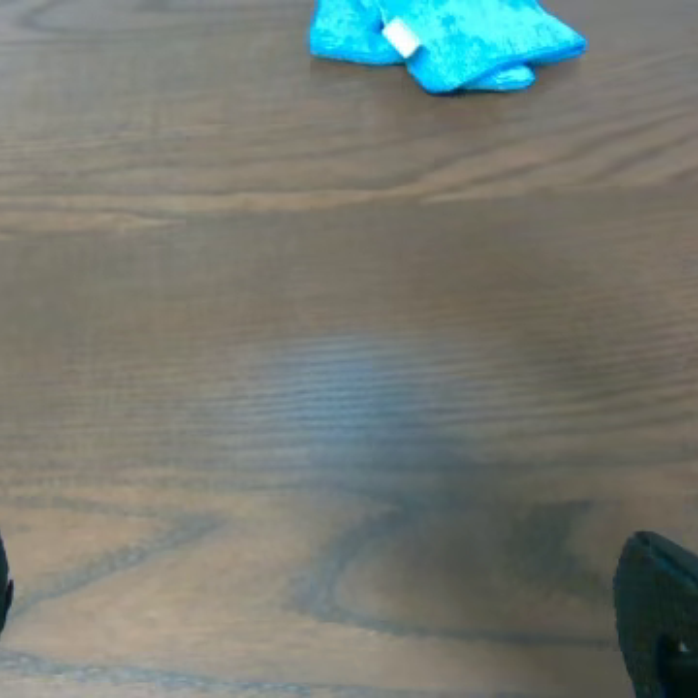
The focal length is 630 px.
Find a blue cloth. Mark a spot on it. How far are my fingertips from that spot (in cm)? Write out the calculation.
Where the fingertips would meet: pixel (303, 577), depth ≈ 9.5 cm
Blue cloth: pixel (485, 37), depth ≈ 38.8 cm
Ahead = object depth − fingertip depth = 38.8 − 9.5 = 29.3 cm
Right of the fingertips ≈ 11.3 cm
Down from the fingertips ≈ -22.6 cm
Distance = √(ahead² + right² + down²) = √(29.3² + 11.3² + (-22.6)²) = 38.7 cm
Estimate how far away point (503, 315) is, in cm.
32.2
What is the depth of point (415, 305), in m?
0.330
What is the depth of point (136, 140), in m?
0.420
